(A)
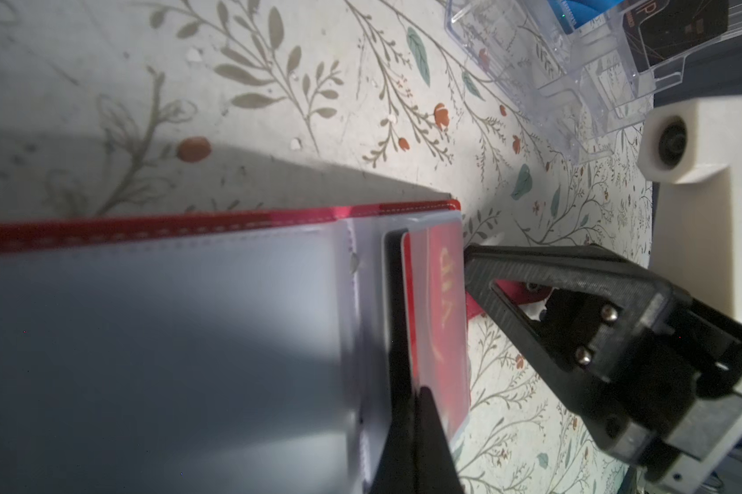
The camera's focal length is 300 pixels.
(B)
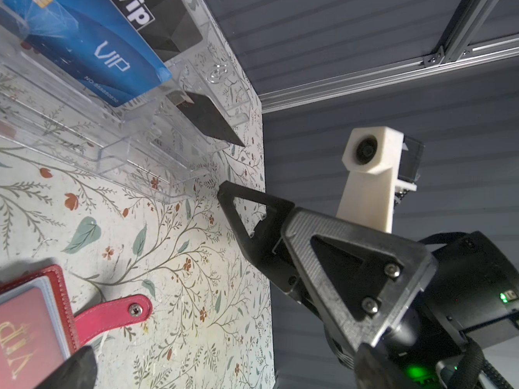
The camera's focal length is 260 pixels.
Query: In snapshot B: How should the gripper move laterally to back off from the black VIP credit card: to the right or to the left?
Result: Right
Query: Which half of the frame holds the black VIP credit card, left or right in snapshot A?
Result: Right
